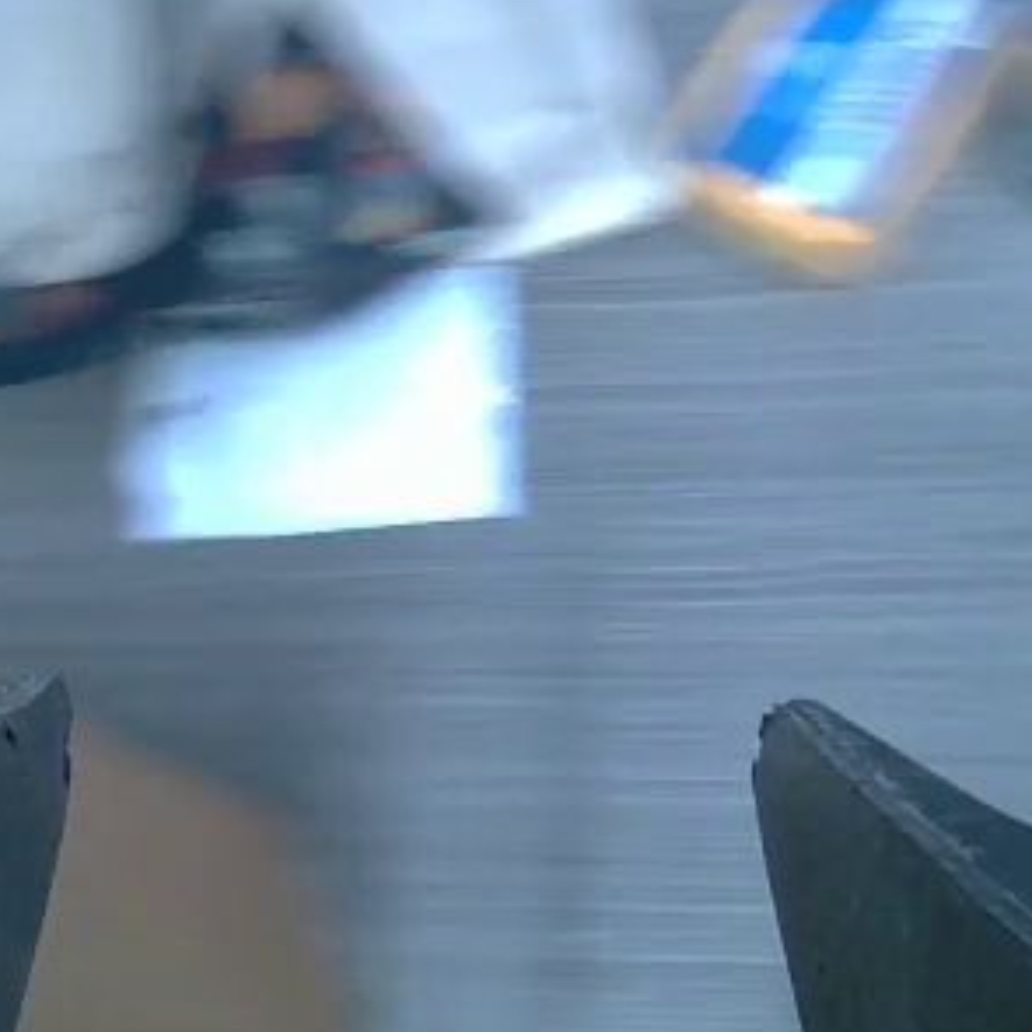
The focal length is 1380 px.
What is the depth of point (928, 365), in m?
0.436
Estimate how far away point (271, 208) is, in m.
0.382
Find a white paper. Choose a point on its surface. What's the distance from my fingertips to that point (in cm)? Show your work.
Where the fingertips would meet: at (406, 717), depth ≈ 14.9 cm
White paper: at (369, 421), depth ≈ 46.9 cm
Ahead = object depth − fingertip depth = 46.9 − 14.9 = 32.0 cm
Right of the fingertips ≈ -1.9 cm
Down from the fingertips ≈ -6.2 cm
Distance = √(ahead² + right² + down²) = √(32.0² + (-1.9)² + (-6.2)²) = 32.7 cm
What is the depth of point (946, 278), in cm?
44.5
